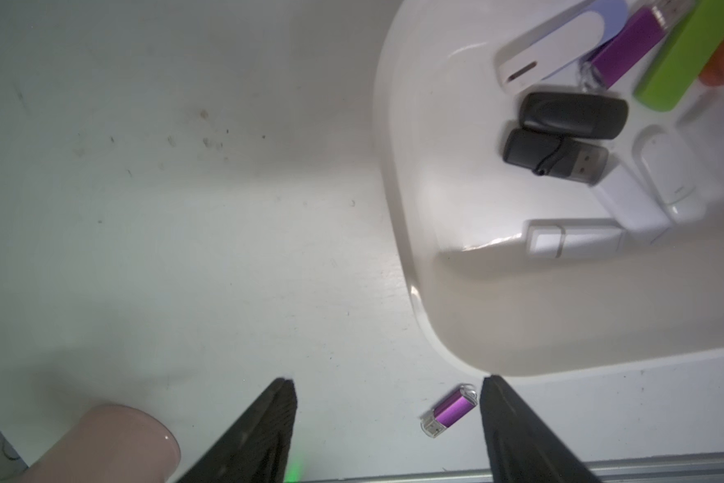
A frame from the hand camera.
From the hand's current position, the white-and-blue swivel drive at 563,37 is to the right.
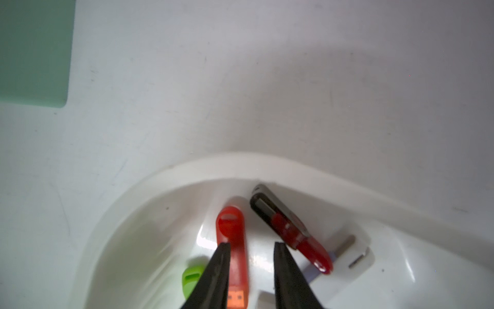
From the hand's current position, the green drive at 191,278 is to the left.
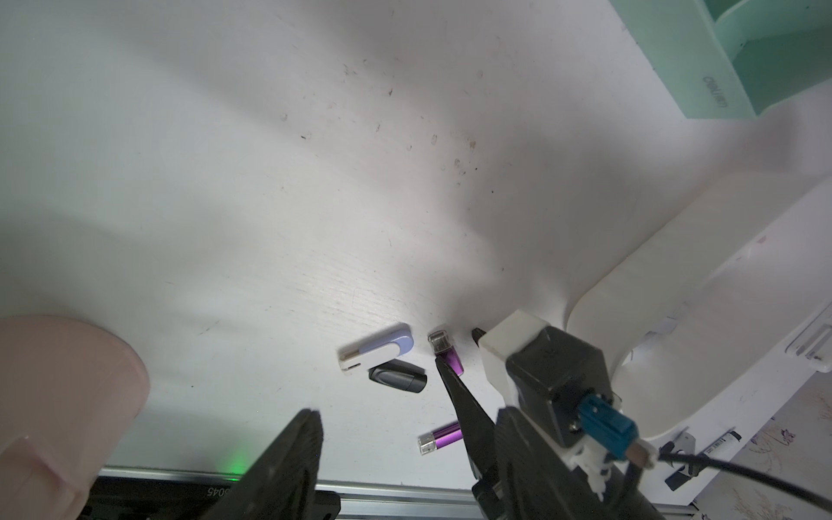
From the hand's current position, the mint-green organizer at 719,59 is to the right.
